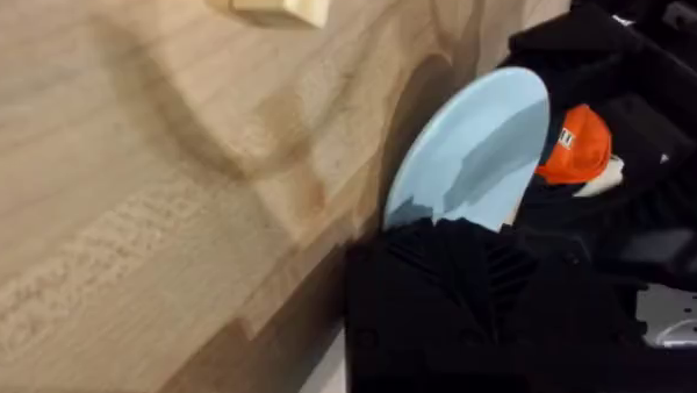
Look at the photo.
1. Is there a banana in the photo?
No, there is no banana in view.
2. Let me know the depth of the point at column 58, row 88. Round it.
The distance between the lens and the point at column 58, row 88 is 6 cm.
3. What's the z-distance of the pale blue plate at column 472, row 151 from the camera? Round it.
The pale blue plate at column 472, row 151 has a depth from the camera of 19 cm.
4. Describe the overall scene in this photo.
A close, slightly blurry view shows a light wood-grain surface with shadows across it, and black gripper parts on the right. A pale blue, plate-like object stands out near the gripper, with a bright orange item beside it. Part of a light wooden piece shows at the top edge.
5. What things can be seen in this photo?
A wooden surface, a pale blue plate, black gripper parts, a bright orange object and part of a light wooden piece are in view.
